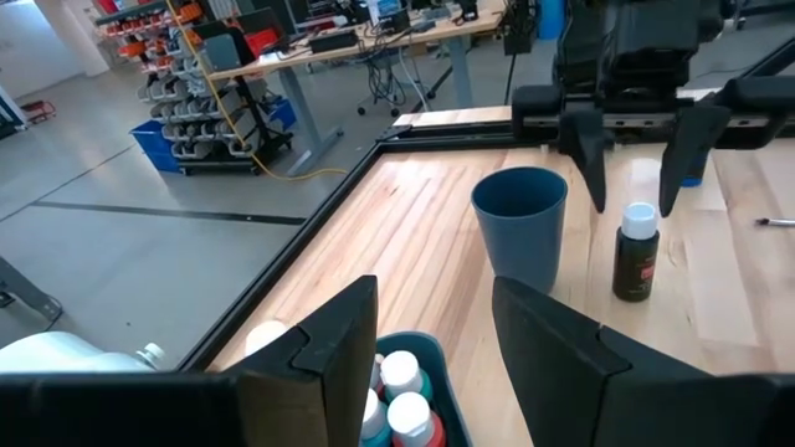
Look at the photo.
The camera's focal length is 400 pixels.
Query: If the blue cup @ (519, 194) were knocked straight sideways toward the closer of the photo's left and right edges, which edge would it head for, left or right?
Result: Right
Query: A card covers exactly one half of the image, right or left. Which half must it be if the blue cup is hidden?
Result: Right
